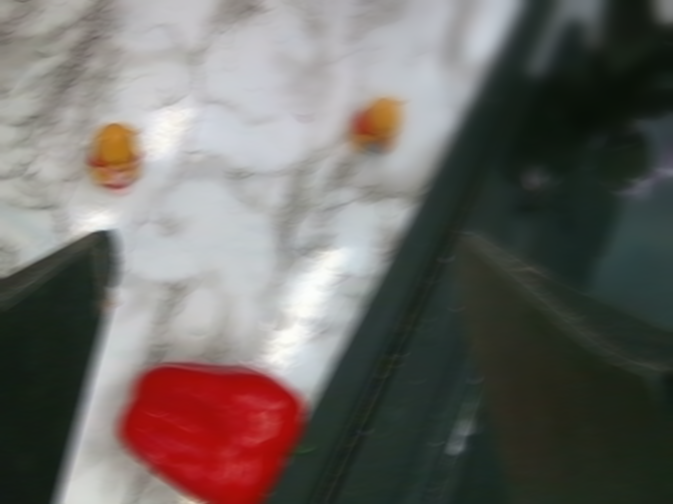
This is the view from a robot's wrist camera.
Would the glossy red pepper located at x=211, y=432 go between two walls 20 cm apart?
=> yes
